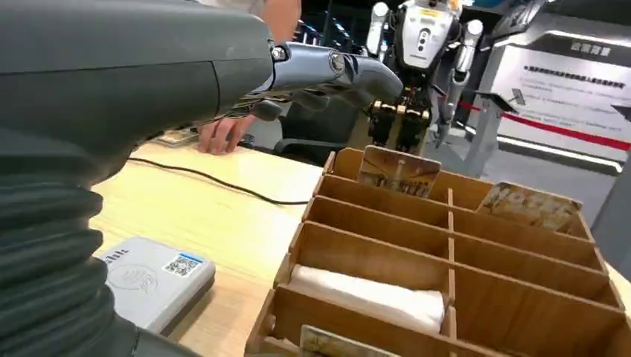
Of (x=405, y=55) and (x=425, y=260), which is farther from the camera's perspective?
(x=405, y=55)

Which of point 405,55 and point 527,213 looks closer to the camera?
point 527,213

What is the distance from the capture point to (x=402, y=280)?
7.87 inches

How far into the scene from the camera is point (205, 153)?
2.026ft

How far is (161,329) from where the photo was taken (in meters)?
0.203

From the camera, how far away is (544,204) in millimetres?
204

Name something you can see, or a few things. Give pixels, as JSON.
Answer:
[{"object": "white wad", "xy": [371, 294]}, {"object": "flat white sensor", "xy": [152, 278]}]

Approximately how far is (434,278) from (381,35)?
187.7 centimetres

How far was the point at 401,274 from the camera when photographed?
199 millimetres

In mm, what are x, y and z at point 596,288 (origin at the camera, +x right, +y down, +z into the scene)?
(174, 67, 197)

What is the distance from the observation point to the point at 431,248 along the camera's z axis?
0.701ft

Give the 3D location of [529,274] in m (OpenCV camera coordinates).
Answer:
(0.138, 0.060, 0.205)

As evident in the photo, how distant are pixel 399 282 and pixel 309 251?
0.060 meters

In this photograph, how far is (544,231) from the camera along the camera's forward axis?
21.6 cm

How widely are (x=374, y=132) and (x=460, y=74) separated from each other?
64.5cm

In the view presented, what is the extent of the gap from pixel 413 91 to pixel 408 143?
1.160ft

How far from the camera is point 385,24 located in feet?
5.973
